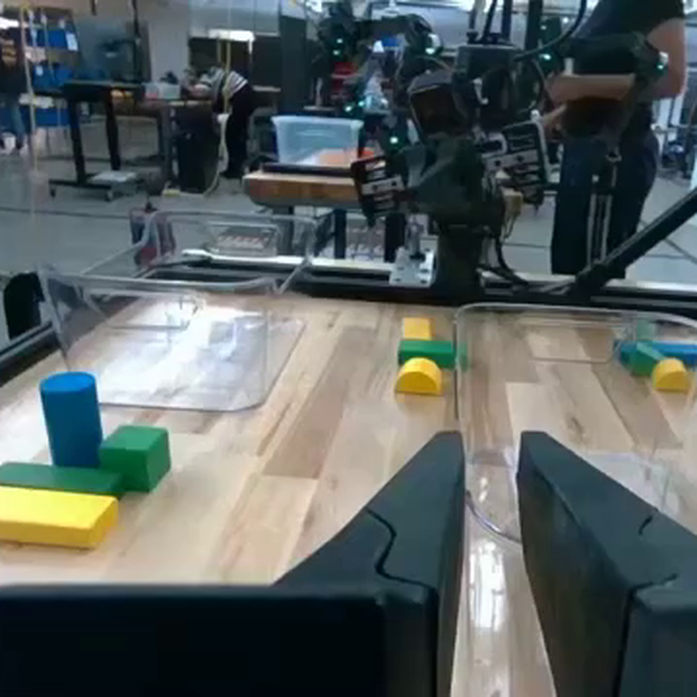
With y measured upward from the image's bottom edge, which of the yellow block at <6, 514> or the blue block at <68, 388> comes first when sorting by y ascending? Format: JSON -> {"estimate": "the yellow block"}
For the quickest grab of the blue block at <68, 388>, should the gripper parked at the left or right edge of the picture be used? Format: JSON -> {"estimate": "left"}
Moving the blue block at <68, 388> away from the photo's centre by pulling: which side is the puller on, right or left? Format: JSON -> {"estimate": "left"}
